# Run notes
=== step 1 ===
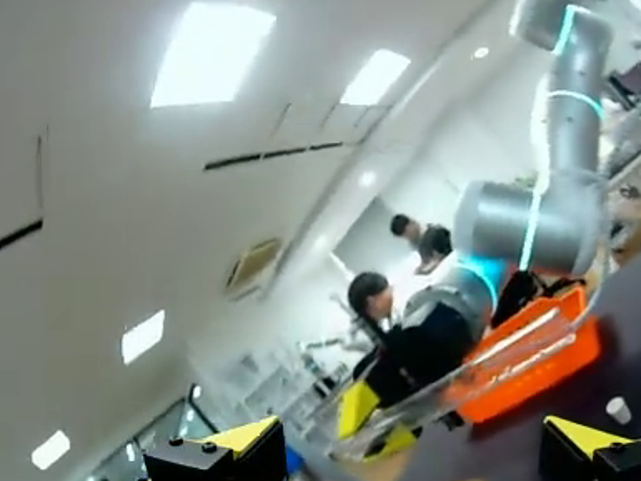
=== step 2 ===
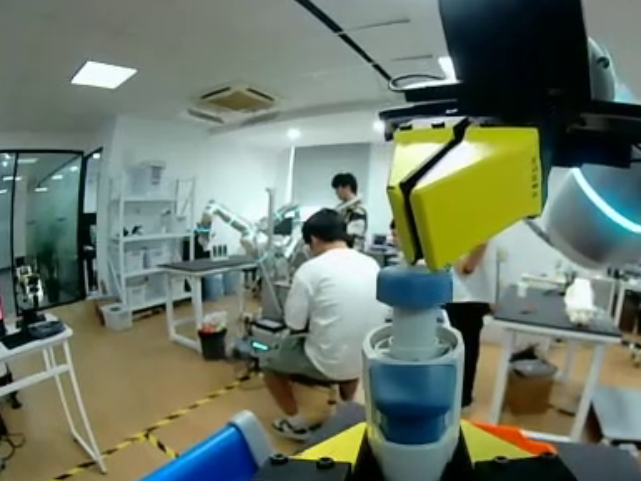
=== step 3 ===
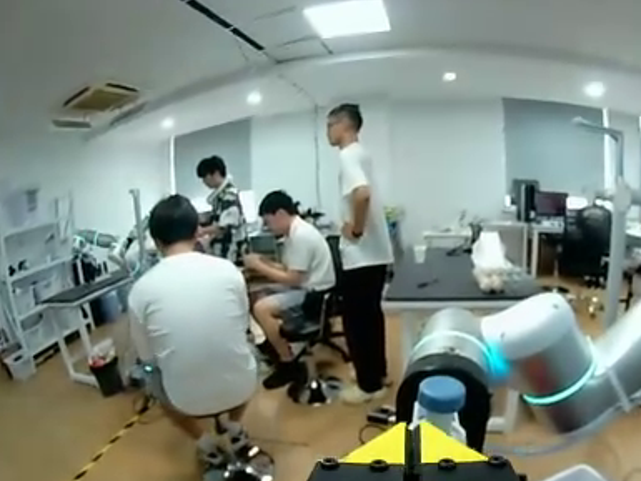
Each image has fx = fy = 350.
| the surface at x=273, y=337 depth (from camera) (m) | 2.23 |
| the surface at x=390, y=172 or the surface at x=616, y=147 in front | surface at x=616, y=147 |
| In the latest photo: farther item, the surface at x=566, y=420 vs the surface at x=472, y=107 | surface at x=472, y=107 |
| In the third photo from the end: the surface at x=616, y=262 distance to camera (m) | 1.62 |
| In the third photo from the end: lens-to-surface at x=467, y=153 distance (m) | 4.74 |
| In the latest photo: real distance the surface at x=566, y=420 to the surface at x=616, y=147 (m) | 1.96 |
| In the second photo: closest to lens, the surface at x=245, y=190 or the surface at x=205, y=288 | surface at x=205, y=288 |
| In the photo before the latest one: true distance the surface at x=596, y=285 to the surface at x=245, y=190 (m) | 5.66 |
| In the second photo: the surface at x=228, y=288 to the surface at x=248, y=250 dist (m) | 2.74 |
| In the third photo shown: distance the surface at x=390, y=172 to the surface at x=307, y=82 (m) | 1.71 |
